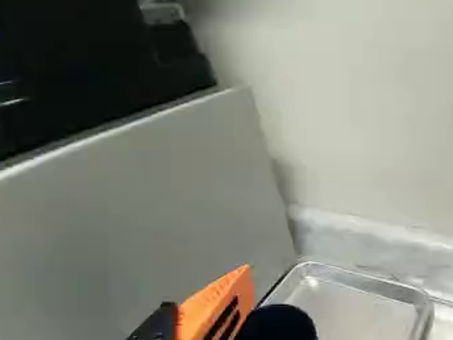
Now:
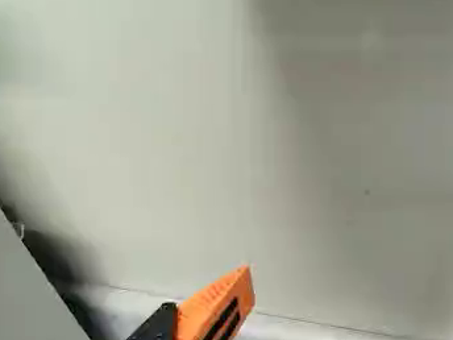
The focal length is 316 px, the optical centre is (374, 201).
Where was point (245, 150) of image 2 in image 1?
out of view
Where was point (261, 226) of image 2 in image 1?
out of view
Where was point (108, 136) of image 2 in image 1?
[343, 57]
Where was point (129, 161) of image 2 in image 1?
[356, 80]
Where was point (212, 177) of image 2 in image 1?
[432, 91]
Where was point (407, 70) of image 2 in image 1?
out of view
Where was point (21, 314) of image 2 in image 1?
[262, 207]
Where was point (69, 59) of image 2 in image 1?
out of view
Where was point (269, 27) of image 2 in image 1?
out of view
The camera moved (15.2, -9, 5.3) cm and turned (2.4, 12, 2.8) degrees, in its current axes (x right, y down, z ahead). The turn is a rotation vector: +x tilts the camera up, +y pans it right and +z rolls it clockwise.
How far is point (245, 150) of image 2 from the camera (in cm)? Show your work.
In image 1: out of view, so can't triangulate
Estimated depth ≈ 30.4 cm
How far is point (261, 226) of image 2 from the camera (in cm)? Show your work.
In image 1: out of view, so can't triangulate
Estimated depth ≈ 35.0 cm
